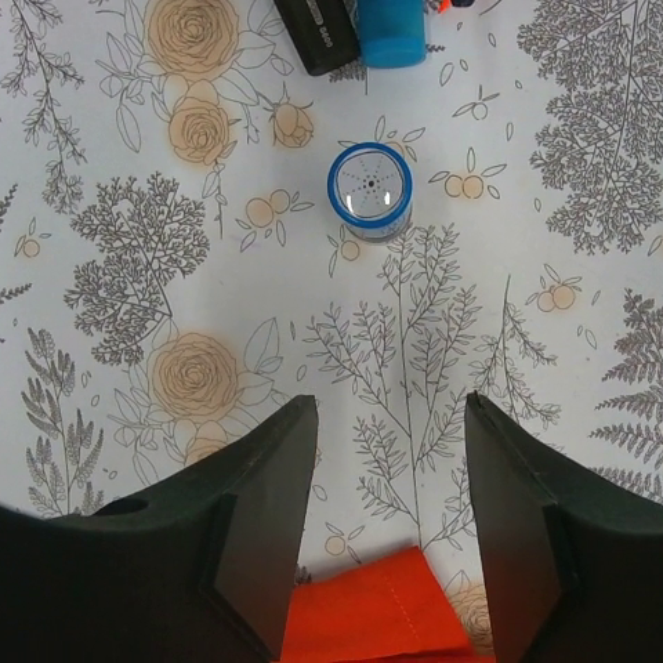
| range to the orange cloth located at 386,611 from gripper tips | 5 inches |
| range to the small blue cylinder located at 388,24 from gripper tips | 6 inches |
